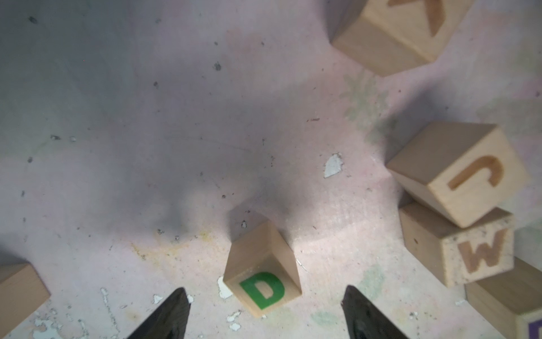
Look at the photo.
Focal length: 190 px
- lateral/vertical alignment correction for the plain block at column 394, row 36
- 1.5 inches to the right, 3.9 inches up.
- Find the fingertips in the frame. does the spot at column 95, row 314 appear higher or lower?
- Lower.
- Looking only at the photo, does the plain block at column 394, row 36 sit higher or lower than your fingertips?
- Higher.
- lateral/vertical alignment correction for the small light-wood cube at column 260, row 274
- 0.1 inches to the left, 0.4 inches up.
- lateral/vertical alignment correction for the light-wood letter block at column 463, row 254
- 3.4 inches to the right, 1.0 inches up.
